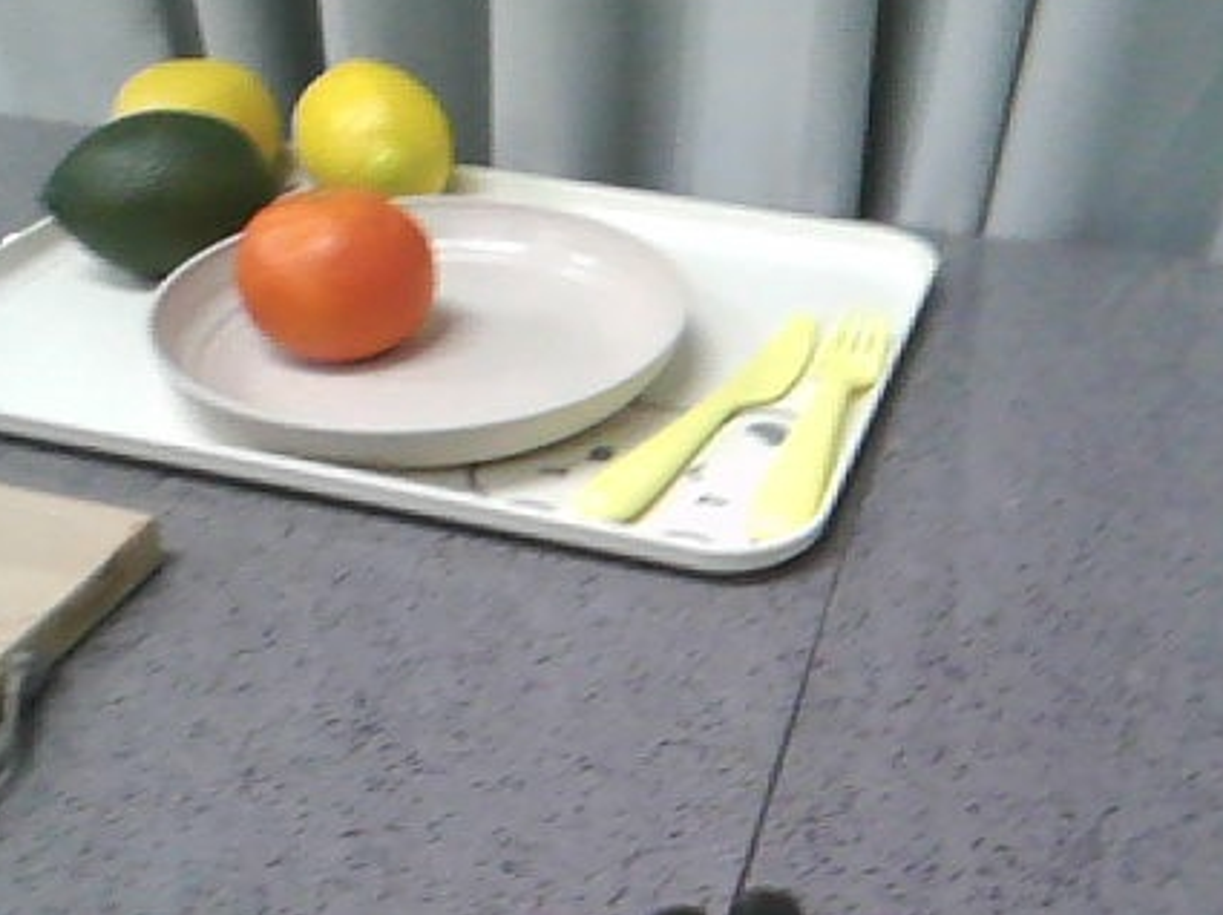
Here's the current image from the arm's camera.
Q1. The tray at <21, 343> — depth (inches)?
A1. 21.8 in from the camera.

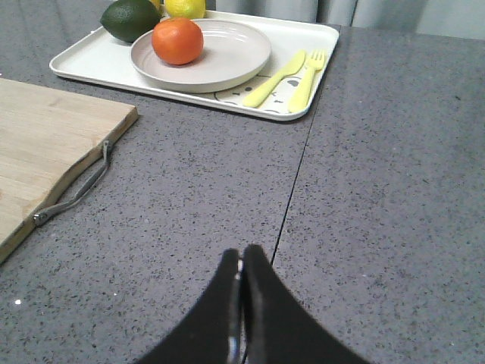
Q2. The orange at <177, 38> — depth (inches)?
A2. 19.8 in from the camera.

